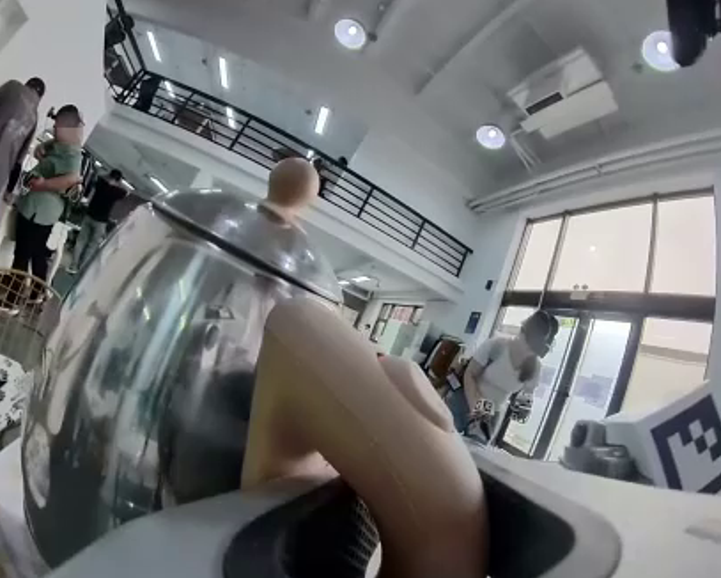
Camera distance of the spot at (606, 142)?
299.7 centimeters.
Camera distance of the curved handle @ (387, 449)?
7.2 centimeters.
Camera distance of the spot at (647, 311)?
220.5 centimeters.
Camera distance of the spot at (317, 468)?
9.1 centimeters.
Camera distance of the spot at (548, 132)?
343.0 centimeters.
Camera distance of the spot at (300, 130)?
490.1 centimeters.
